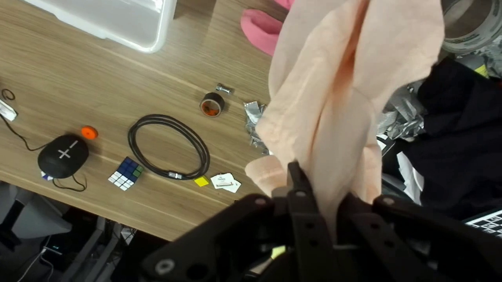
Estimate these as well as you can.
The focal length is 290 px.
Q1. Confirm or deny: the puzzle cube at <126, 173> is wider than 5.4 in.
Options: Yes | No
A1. No

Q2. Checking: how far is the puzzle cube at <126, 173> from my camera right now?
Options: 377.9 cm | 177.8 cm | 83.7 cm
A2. 83.7 cm

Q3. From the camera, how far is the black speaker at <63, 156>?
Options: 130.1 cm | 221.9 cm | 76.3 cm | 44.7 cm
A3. 76.3 cm

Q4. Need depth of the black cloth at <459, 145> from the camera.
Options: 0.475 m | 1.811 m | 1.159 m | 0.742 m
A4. 0.475 m

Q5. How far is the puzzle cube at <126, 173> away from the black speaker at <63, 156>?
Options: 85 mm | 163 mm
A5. 163 mm

